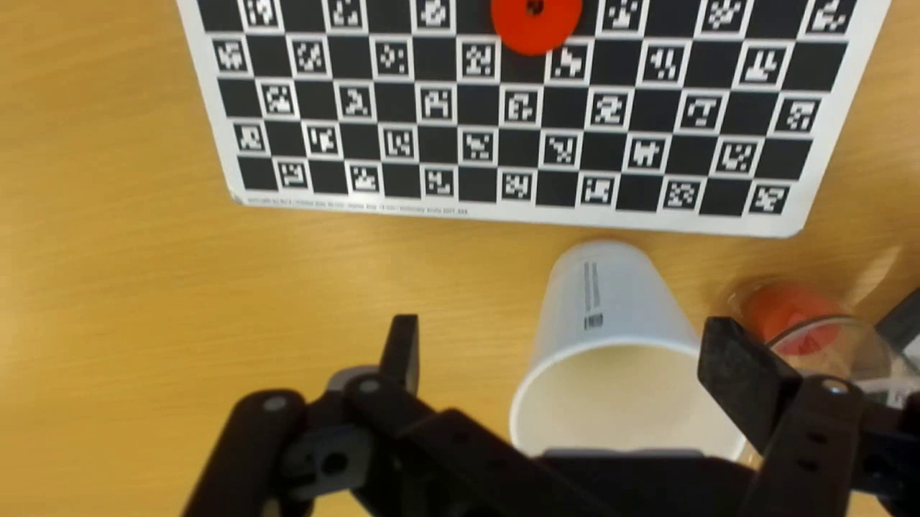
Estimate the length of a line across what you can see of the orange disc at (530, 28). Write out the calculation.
Actual size ≈ 3.2 cm
Opposite edges: (495, 28), (575, 28)
Apparent size = 575 − 495 = 80 px
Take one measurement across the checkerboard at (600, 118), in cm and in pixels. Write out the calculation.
Actual size ≈ 29.8 cm
Opposite edges: (209, 118), (844, 118)
Apparent size = 844 − 209 = 635 px
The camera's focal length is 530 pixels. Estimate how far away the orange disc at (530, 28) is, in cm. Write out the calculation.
Distance = focal length × actual size ÷ apparent size = 530 × 3.2 ÷ 80 = 21.2 cm
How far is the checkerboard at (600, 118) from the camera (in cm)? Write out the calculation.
Distance = focal length × actual size ÷ apparent size = 530 × 29.8 ÷ 635 = 24.9 cm
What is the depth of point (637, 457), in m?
0.096
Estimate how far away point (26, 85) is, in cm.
29.2
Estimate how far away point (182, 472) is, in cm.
44.3
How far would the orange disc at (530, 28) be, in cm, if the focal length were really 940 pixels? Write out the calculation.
Distance = focal length × actual size ÷ apparent size = 940 × 3.2 ÷ 80 = 37.6 cm
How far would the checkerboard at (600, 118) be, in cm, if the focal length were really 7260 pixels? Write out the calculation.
Distance = focal length × actual size ÷ apparent size = 7260 × 29.8 ÷ 635 = 340.7 cm
